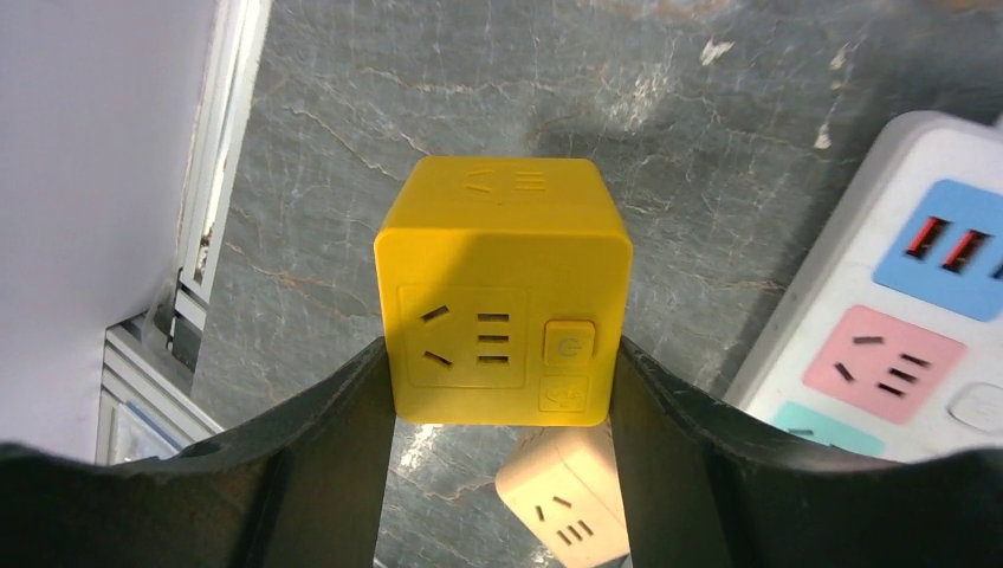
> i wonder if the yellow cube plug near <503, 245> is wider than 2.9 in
No.
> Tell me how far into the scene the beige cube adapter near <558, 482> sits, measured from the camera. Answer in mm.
200 mm from the camera.
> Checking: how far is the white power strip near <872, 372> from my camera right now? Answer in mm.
Around 165 mm.
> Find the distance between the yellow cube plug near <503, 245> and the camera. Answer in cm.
Roughly 11.4 cm from the viewpoint.
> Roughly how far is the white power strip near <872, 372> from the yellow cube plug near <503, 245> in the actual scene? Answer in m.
It's about 0.135 m.
